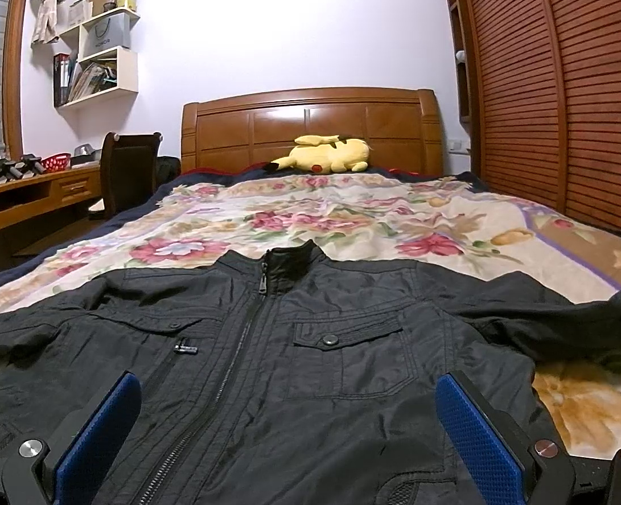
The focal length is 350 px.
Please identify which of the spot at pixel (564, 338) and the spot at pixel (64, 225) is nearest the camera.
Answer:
spot at pixel (564, 338)
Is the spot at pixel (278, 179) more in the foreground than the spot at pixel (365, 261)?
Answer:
no
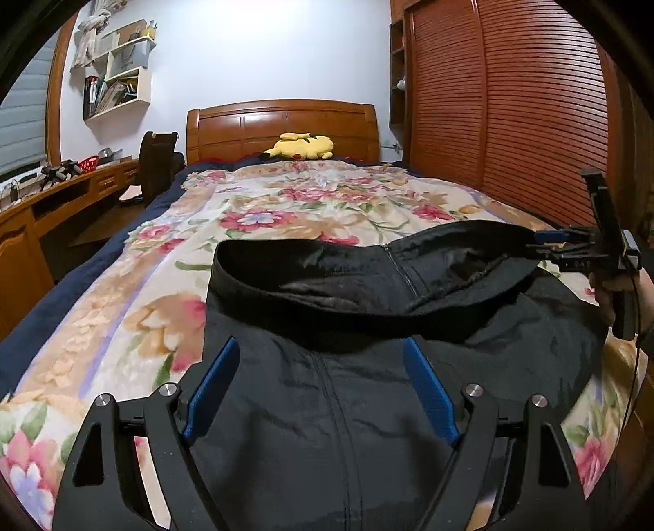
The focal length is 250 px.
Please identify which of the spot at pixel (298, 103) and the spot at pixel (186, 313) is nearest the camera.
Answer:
spot at pixel (186, 313)
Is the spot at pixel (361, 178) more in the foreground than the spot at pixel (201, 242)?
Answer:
no
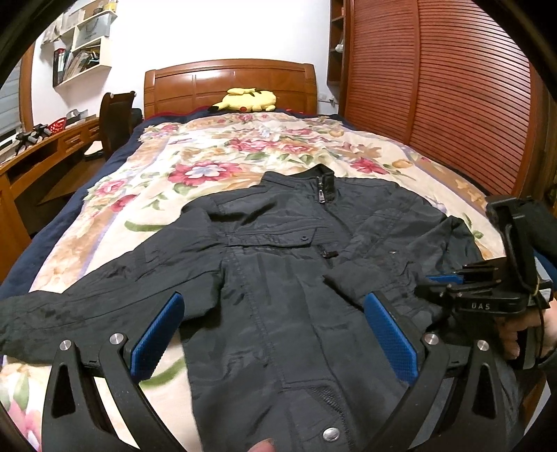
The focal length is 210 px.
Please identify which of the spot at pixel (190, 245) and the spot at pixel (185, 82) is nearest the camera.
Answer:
spot at pixel (190, 245)
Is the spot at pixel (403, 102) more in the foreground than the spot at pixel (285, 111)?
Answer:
yes
